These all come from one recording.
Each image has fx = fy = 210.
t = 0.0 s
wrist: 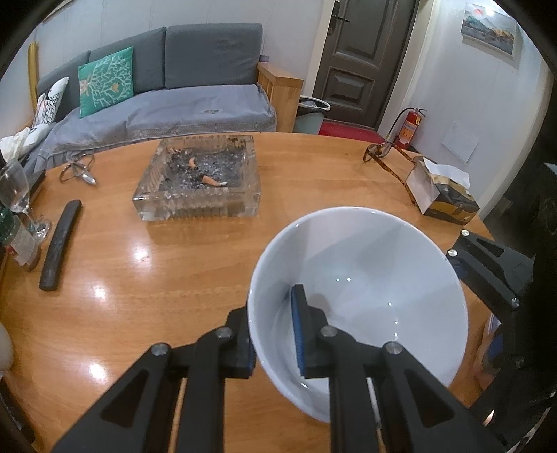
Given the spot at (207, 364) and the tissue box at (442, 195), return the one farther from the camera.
The tissue box at (442, 195).
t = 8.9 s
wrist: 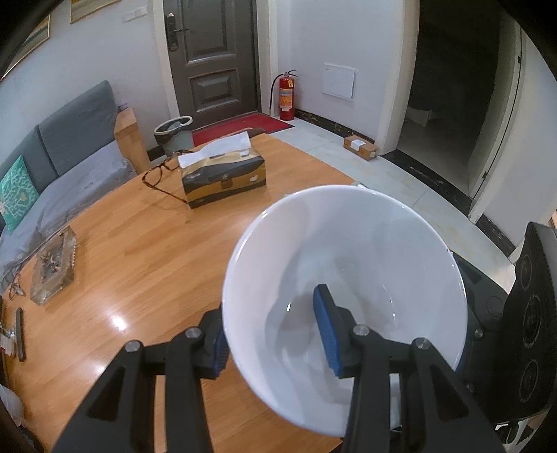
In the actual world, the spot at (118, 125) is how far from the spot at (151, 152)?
~76.6 centimetres.
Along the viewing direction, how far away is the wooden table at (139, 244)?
~33.3 centimetres.
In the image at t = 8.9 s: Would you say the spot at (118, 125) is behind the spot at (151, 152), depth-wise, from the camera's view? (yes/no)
No.
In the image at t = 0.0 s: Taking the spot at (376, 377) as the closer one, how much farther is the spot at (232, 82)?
~101.8 centimetres.
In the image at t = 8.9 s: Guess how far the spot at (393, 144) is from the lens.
~144.1 centimetres.
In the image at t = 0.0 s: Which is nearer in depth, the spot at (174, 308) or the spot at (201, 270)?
The spot at (174, 308).
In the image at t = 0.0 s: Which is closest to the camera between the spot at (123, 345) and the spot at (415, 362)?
The spot at (415, 362).
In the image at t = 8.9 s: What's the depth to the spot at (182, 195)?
~41.6 centimetres.
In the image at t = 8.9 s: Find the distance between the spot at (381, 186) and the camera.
~120.3 centimetres.
